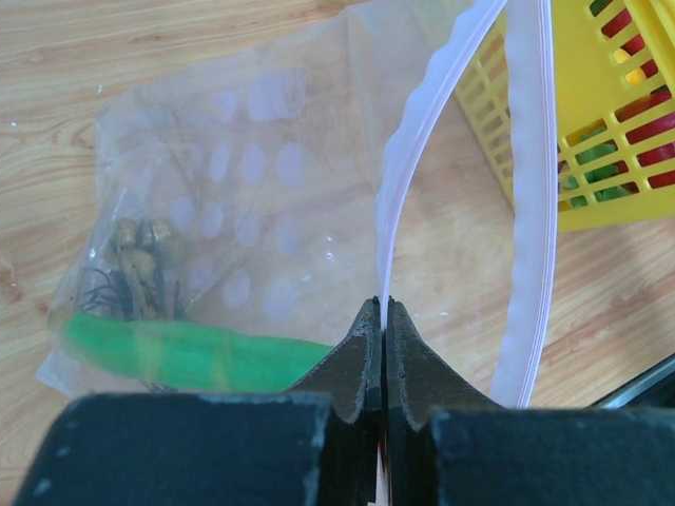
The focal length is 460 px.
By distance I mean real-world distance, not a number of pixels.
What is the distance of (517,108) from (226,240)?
0.29 meters

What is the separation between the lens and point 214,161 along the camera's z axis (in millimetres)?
394

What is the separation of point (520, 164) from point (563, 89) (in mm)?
192

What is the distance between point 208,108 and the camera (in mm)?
397

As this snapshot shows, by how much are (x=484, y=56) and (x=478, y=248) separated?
0.545ft

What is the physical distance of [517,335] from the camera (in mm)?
152

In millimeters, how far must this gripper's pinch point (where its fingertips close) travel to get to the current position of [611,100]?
219

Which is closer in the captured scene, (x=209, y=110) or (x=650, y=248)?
(x=209, y=110)

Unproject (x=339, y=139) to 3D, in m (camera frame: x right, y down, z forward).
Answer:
(0.002, -0.100, 0.408)

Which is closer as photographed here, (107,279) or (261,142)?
(107,279)

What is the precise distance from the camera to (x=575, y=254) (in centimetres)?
43.3

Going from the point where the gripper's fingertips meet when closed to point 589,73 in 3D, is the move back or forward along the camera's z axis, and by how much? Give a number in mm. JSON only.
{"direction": "forward", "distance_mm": 118}

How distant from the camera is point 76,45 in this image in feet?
1.25

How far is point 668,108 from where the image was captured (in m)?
0.23

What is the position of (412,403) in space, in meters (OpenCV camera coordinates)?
(0.012, 0.024, 0.073)

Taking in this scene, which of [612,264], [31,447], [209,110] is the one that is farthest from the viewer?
[612,264]

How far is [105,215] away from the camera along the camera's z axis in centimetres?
36.5

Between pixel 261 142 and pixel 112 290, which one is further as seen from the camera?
pixel 261 142

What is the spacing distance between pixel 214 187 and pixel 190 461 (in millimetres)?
378

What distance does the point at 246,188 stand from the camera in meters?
0.40

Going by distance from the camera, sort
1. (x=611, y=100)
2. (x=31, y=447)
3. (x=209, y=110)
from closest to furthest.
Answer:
1. (x=611, y=100)
2. (x=31, y=447)
3. (x=209, y=110)

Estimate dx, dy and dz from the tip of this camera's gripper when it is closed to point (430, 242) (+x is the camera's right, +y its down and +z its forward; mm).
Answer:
(69, -28, 259)

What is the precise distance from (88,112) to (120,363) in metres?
0.19

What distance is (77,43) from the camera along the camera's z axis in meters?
0.38

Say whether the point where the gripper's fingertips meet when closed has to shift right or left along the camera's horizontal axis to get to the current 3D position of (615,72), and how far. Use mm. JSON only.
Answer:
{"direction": "right", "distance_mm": 147}

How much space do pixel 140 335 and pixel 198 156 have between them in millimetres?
150

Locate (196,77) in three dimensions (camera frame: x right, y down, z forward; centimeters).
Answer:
(-11.6, -14.7, 39.6)
